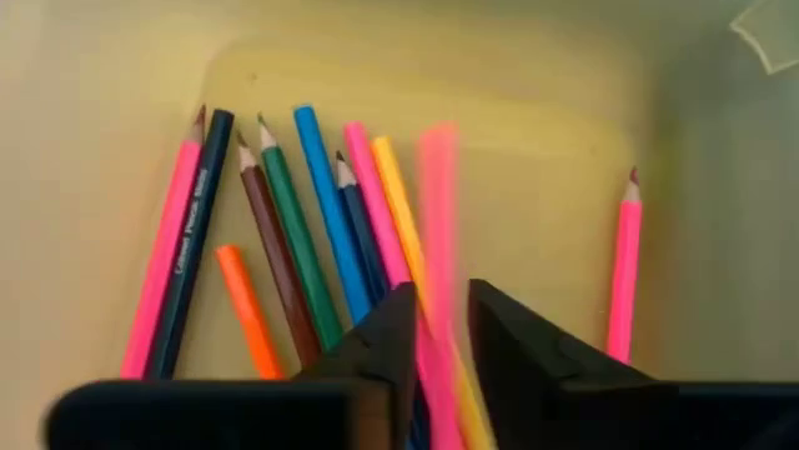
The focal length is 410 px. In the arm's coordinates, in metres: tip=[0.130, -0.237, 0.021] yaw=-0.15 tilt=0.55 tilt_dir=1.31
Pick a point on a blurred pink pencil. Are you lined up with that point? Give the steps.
Blurred pink pencil: pixel (436, 199)
Spot straight below the gripper: (427, 297)
Offset right in the image ~ 0.004 m
Offset up in the image ~ 0.034 m
Image right, in the arm's axes = (cos(yaw), sin(yaw)) = (cos(-0.15), sin(-0.15)) = (0.989, -0.149)
Image up, in the arm's axes = (-sin(yaw), cos(yaw)) = (0.149, 0.989)
Move = offset right * image right + offset up * image up = 0.004 * (0.989, -0.149) + 0.034 * (0.149, 0.989) = (0.009, 0.033) m
Target = tip + move = (0.130, -0.237) + (0.009, 0.033) = (0.139, -0.204) m
Distance to move = sqrt(0.009**2 + 0.033**2) = 0.034 m
Lined up (within 0.02 m)? 0.034 >= 0.02, so no
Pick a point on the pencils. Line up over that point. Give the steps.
Pencils: pixel (297, 238)
Spot straight below the gripper: (427, 297)
Offset right in the image ~ -0.043 m
Offset up in the image ~ 0.019 m
Image right, in the arm's axes = (cos(yaw), sin(yaw)) = (cos(-0.15), sin(-0.15)) = (0.989, -0.149)
Image up, in the arm's axes = (-sin(yaw), cos(yaw)) = (0.149, 0.989)
Move = offset right * image right + offset up * image up = -0.043 * (0.989, -0.149) + 0.019 * (0.149, 0.989) = (-0.040, 0.025) m
Target = tip + move = (0.130, -0.237) + (-0.040, 0.025) = (0.090, -0.212) m
Distance to move = sqrt((-0.040)**2 + 0.025**2) = 0.047 m
Lined up before moving (within 0.02 m)? 0.047 >= 0.02, so no
